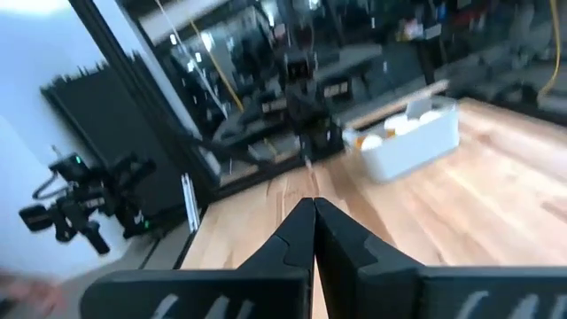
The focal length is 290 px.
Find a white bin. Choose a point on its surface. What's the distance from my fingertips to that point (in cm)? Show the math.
Where the fingertips would meet: at (317, 209), depth ≈ 10.9 cm
White bin: at (410, 150), depth ≈ 50.8 cm
Forward = object depth - fingertip depth = 50.8 - 10.9 = 39.9 cm
Right of the fingertips ≈ 20.4 cm
Down from the fingertips ≈ -3.6 cm
Distance = sqrt(forward^2 + right^2 + down^2) = sqrt(39.9^2 + 20.4^2 + (-3.6)^2) = 45.0 cm
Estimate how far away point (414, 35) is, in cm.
232.7
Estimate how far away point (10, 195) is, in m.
2.168
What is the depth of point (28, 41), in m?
2.436
